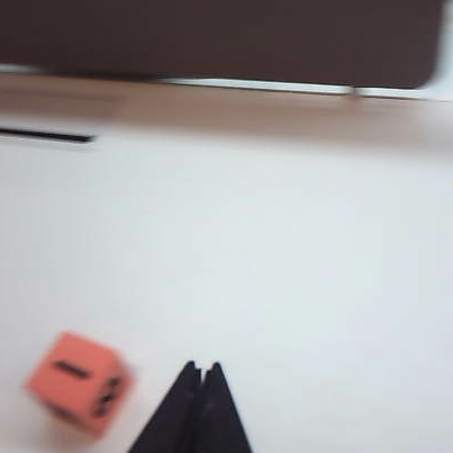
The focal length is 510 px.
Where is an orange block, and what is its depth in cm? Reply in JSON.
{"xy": [79, 381], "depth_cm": 36.9}
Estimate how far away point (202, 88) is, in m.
0.723
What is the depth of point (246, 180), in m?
0.580
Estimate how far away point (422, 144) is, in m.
0.599
